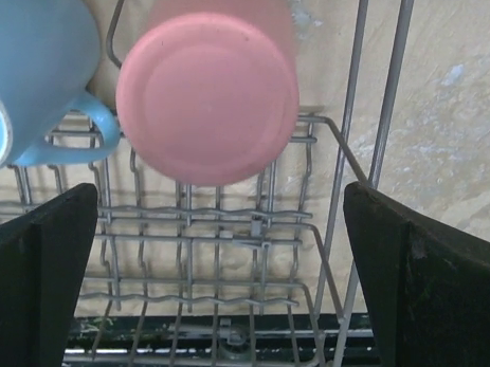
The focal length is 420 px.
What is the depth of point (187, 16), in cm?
12.6
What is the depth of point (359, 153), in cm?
29.0
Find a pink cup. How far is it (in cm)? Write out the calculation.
Pixel: (207, 87)
Opposite edges: (140, 37), (295, 117)
Span in pixels = √((295 - 140)² + (117 - 37)²) = 174 px
Actual span ≈ 5.6 cm
Depth = focal length × actual span / span in pixels = 420 × 5.6 / 174 = 13.5 cm
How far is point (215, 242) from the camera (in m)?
0.32
